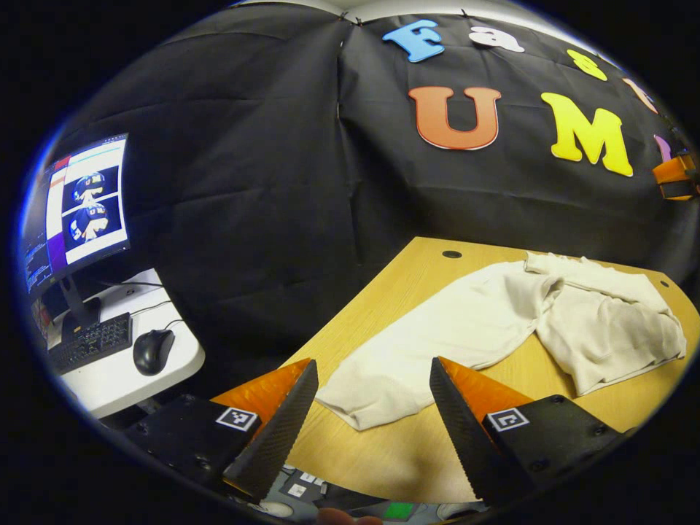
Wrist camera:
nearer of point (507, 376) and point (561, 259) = point (507, 376)
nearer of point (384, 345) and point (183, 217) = point (384, 345)
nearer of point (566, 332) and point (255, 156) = point (566, 332)
